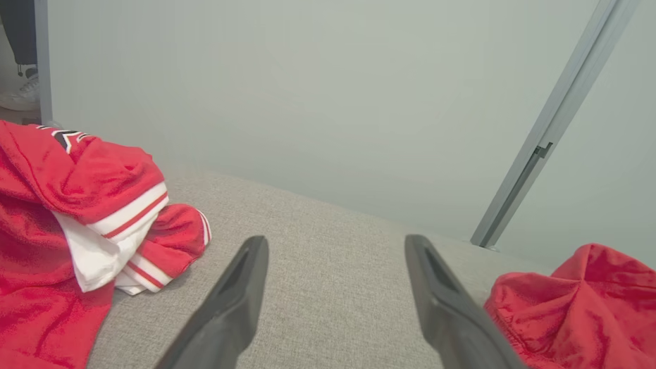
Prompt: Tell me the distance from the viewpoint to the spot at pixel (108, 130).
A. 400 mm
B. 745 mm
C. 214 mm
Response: B.

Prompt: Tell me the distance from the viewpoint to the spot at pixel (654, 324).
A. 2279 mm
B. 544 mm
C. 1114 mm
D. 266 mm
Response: D.

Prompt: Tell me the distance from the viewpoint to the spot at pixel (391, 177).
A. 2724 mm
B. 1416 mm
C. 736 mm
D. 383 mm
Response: C.

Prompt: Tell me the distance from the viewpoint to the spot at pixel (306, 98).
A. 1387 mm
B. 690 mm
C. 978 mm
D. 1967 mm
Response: B.

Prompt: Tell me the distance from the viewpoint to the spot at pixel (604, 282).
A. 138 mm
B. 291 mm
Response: B.

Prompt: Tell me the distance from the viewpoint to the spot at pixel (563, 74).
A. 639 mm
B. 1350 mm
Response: A.

